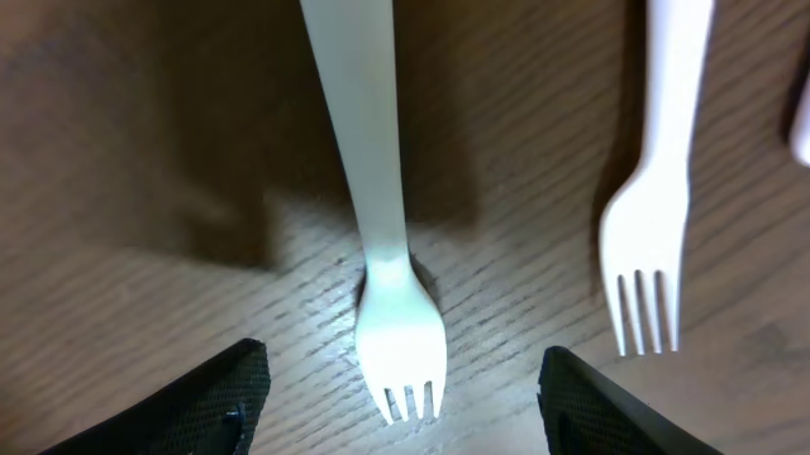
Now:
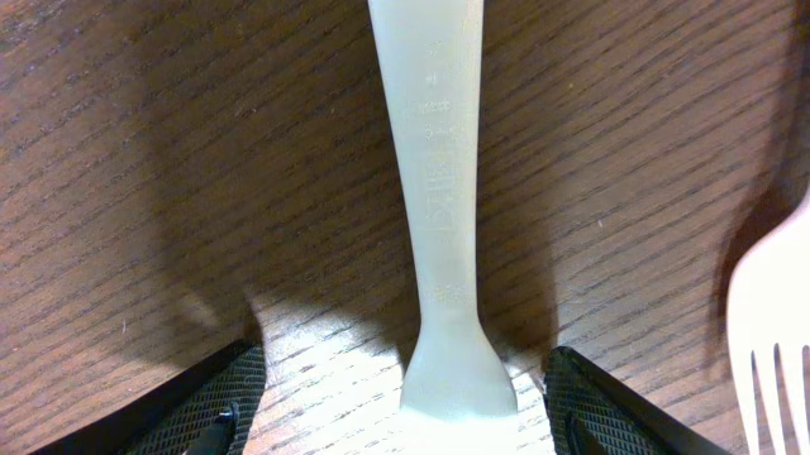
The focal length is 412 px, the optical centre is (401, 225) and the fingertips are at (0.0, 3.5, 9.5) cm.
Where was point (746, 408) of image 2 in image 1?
[617, 327]
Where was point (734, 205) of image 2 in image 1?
[599, 167]
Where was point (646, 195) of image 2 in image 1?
[534, 163]
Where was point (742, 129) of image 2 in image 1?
[599, 110]
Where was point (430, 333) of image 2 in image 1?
[374, 284]
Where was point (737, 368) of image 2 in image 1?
[611, 295]
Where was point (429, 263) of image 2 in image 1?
[369, 224]
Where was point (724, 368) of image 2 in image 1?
[603, 296]
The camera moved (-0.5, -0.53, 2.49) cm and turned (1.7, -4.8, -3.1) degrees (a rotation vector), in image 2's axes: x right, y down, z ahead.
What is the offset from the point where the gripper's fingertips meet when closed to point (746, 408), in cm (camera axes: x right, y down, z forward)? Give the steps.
Same point in image 1: (617, 327)
Lens distortion: small
Without the rotation = (617, 327) rotated by (-1.7, 4.8, 3.1) degrees = (659, 359)
Parallax in x = 659 - 746 = -87 px
Pixels from centre = 659 - 401 = 258 px
Depth = (focal length * move right - pixels from centre * move ahead) / parallax = (412 * (-0.5) - 258 * 2.49) / (-87) = (-206 - 642.42) / (-87) = -848.42 / (-87) = 9.8 cm
Right of the camera ~ 8.3 cm
Down from the camera ~ 4.4 cm
Offset = (right, down, depth) - fingertips = (8.3, 4.4, 9.8) - (0.0, 3.5, 9.5) = (8.3, 0.9, 0.3) cm
Is that point where the fingertips would close? no
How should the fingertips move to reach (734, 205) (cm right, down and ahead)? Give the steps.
Same point in image 1: (599, 167)
Lens distortion: small
Without the rotation = (599, 167) rotated by (-1.7, 4.8, 3.1) degrees = (645, 189)
Parallax in x = 645 - 734 = -89 px
Pixels from centre = 645 - 401 = 244 px
Depth = (focal length * move right - pixels from centre * move ahead) / parallax = (412 * (-0.5) - 244 * 2.49) / (-89) = (-206 - 607.56) / (-89) = -813.56 / (-89) = 9.1 cm
Right of the camera = (x - centre x) * depth / focal length = (734 - 401) * 9.1 / 412 = 7.4 cm
Down from the camera = (y - centre y) * depth / focal length = (205 - 225) * 9.1 / 412 = -0.4 cm
Offset = (right, down, depth) - fingertips = (7.4, -0.4, 9.1) - (0.0, 3.5, 9.5) = (7.4, -3.9, -0.4) cm
Is that point where the fingertips would close? no
